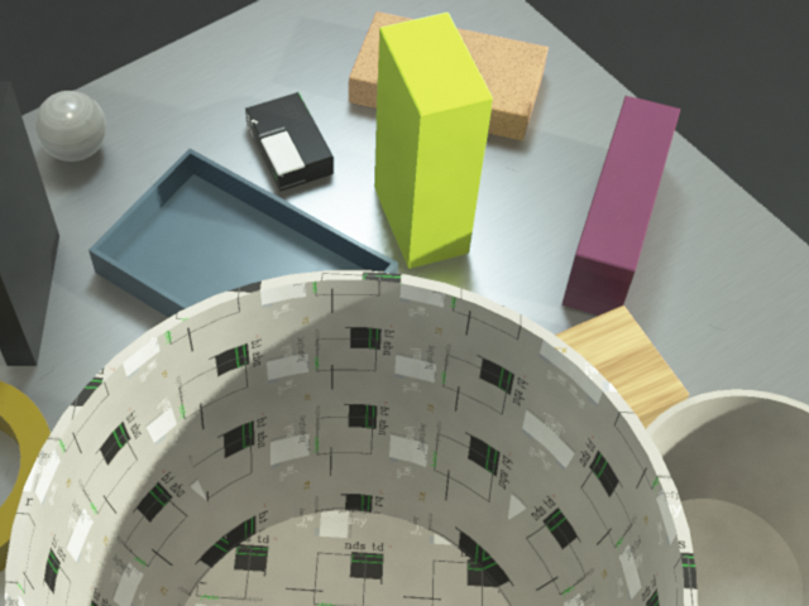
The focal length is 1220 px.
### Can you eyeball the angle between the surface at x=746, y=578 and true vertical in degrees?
90 deg.

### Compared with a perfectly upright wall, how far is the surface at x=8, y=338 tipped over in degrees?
0 deg.

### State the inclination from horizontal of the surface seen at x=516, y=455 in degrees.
80 deg.

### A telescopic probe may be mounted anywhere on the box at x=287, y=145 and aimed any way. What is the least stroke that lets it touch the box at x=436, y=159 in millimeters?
26 millimetres.

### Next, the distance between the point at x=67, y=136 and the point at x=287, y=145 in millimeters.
131 millimetres.

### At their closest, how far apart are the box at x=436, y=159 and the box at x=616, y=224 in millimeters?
59 millimetres.

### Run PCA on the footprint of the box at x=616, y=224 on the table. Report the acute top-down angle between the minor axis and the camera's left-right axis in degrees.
14 deg.

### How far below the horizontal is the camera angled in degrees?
56 deg.

